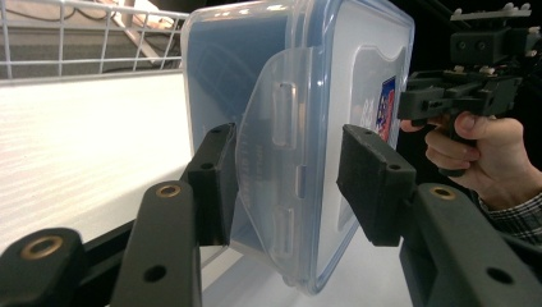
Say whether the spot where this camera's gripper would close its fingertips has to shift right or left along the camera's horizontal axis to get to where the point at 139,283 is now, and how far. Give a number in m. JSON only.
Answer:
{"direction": "left", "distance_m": 0.034}

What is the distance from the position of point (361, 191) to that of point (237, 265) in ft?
1.039

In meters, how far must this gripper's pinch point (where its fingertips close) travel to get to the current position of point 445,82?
0.257

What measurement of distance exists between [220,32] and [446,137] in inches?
10.95

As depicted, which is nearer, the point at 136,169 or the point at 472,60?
the point at 472,60

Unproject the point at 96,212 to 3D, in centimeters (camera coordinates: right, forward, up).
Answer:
(-19.9, 31.3, -6.7)

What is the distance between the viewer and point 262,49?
0.132m

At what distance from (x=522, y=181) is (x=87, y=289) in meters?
0.388

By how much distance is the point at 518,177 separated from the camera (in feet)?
0.959

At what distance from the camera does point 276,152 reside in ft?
0.447

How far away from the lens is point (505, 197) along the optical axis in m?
0.311

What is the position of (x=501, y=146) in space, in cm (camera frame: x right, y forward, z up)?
(22.8, 27.2, 0.7)

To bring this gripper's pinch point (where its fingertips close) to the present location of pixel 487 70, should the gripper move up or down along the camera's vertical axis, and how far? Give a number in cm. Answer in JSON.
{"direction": "up", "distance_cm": 8.2}

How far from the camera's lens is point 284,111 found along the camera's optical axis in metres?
0.126

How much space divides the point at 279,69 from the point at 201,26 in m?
0.060

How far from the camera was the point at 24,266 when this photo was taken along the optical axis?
55 millimetres

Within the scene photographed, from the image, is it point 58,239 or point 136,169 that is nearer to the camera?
point 58,239

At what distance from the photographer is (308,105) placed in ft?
0.391

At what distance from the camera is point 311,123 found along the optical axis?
12.3 cm

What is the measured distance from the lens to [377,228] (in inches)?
3.49

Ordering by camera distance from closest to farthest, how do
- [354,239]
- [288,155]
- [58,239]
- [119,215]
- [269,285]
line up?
[58,239] → [288,155] → [119,215] → [269,285] → [354,239]

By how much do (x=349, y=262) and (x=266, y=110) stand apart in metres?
0.425

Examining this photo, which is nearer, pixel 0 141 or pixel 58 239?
pixel 58 239

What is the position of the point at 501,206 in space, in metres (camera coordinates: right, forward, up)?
(0.268, 0.320, -0.061)

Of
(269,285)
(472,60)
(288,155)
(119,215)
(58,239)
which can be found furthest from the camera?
(269,285)

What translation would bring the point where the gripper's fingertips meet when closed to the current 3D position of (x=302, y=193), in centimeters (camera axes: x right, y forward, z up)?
(0.6, 2.6, -1.8)
